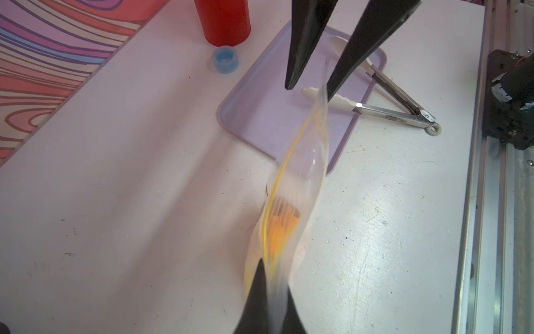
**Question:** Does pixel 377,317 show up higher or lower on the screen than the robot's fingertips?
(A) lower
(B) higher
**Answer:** (A) lower

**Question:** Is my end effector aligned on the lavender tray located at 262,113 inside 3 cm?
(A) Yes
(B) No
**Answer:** (A) Yes

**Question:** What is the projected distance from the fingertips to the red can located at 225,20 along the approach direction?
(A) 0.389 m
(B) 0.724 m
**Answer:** (A) 0.389 m

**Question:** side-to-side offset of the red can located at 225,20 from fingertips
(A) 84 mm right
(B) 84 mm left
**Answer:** (B) 84 mm left

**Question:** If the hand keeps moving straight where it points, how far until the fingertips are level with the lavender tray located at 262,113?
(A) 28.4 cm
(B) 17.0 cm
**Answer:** (A) 28.4 cm

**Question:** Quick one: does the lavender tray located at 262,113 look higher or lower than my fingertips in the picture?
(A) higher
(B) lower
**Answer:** (A) higher

